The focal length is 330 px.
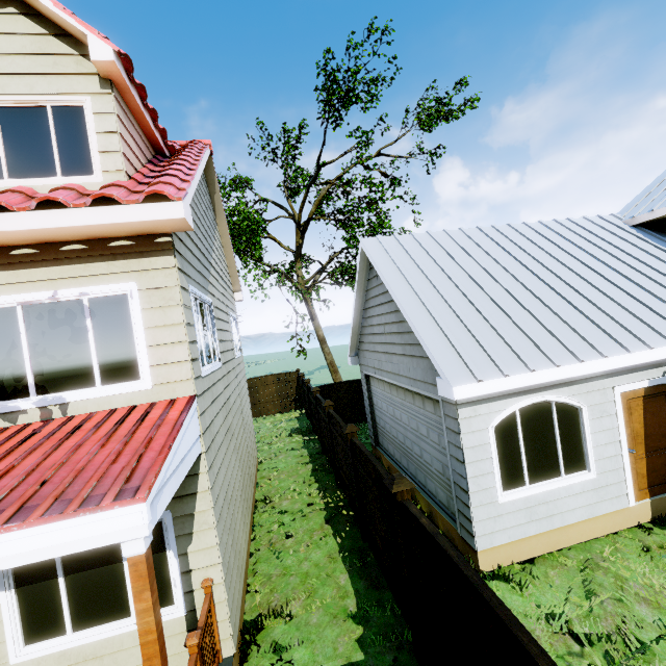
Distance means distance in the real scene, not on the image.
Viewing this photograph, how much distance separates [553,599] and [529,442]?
7.48 feet

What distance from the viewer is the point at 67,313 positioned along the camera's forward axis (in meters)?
4.22

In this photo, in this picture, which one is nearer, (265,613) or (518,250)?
(265,613)

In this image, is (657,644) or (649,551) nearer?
(657,644)

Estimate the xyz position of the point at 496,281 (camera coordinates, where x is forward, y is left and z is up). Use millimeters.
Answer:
(7121, -3505, 1102)

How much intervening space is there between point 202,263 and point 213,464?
3714mm

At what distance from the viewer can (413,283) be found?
22.8 ft

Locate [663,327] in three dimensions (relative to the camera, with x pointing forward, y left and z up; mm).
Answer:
(6168, -6120, 106)

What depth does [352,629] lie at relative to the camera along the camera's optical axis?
5.00m

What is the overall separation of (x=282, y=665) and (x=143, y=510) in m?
3.99

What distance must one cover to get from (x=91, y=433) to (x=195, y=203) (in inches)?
187

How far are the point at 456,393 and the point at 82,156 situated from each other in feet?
19.8

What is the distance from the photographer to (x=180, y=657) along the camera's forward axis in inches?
171

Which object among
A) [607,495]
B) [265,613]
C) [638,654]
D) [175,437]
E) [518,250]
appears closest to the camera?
[175,437]

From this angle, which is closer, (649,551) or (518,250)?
(649,551)

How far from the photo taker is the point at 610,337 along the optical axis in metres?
5.93

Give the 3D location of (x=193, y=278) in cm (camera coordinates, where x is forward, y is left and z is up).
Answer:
(530, 223, 87)

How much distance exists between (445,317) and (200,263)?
15.4 feet

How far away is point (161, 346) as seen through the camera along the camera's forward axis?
4379 millimetres

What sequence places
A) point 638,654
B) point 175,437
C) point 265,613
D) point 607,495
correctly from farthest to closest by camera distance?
1. point 607,495
2. point 265,613
3. point 638,654
4. point 175,437

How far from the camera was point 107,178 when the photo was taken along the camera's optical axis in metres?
4.28

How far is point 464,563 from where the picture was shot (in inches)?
116

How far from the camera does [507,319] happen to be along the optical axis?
245 inches
